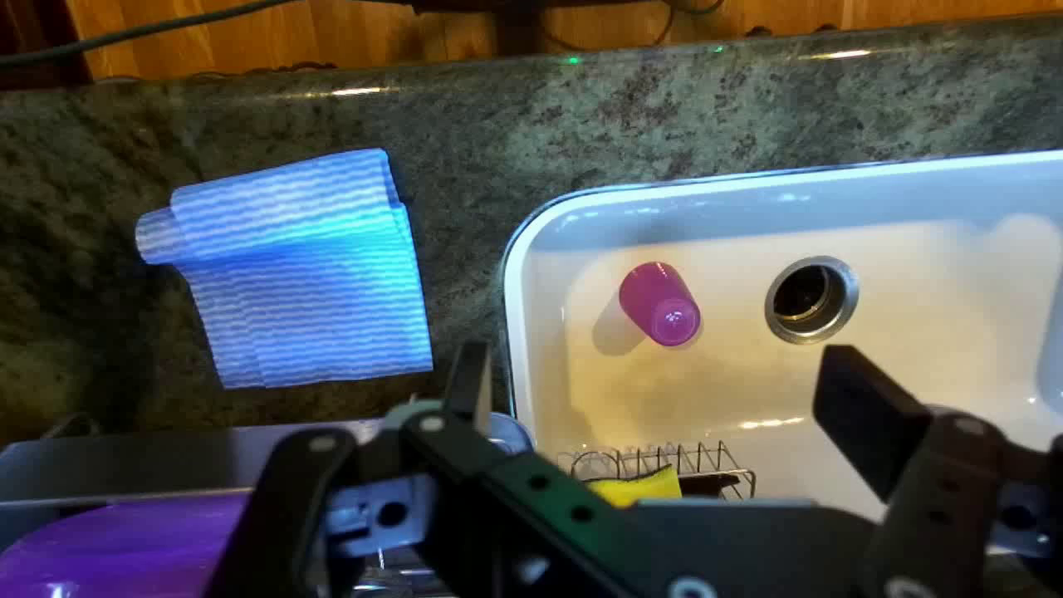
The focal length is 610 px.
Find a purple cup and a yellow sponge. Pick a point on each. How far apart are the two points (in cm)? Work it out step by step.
Purple cup: pixel (660, 303), depth ≈ 61.2 cm
Yellow sponge: pixel (635, 488), depth ≈ 59.8 cm
Difference in the image plane ≈ 18.4 cm
Depth difference = 61.2 - 59.8 = 1.4 cm
Distance = √(difference in the image plane² + depth difference²) = √(18.4² + 1.4²) = 18.5 cm
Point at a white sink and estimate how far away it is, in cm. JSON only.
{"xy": [519, 316], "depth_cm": 46.4}
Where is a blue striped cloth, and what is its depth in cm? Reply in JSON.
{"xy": [306, 275], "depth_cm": 42.6}
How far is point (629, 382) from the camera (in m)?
0.732
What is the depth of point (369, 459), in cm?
11.2
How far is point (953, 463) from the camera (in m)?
0.097
